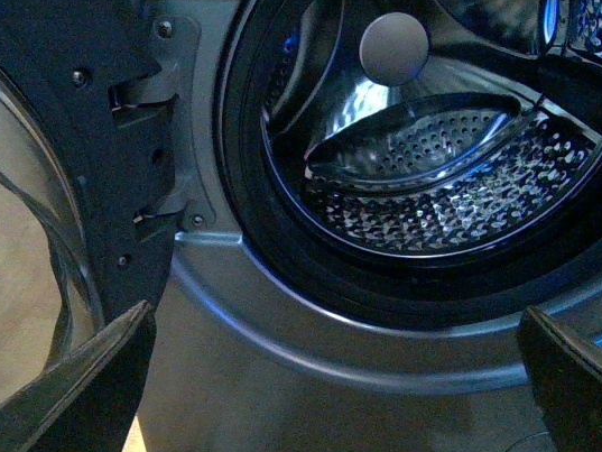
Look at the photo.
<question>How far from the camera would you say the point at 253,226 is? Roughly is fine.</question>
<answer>38 cm</answer>
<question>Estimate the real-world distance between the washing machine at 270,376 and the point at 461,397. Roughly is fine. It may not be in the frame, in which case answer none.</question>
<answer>20 cm</answer>
